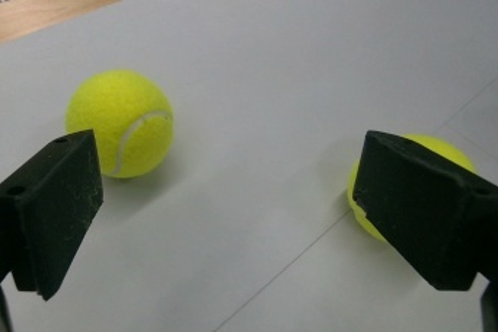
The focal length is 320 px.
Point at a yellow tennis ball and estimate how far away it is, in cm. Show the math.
Location: (118, 105)
Edges: (88, 80), (157, 162)
Apparent size = √((157 - 88)² + (162 - 80)²) = 107 px
True size ≈ 6.0 cm
Distance = focal length × true size / apparent size = 320 × 6.0 / 107 = 17.9 cm
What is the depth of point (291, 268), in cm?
18.6
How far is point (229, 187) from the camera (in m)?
0.212
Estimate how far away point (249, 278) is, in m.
0.181
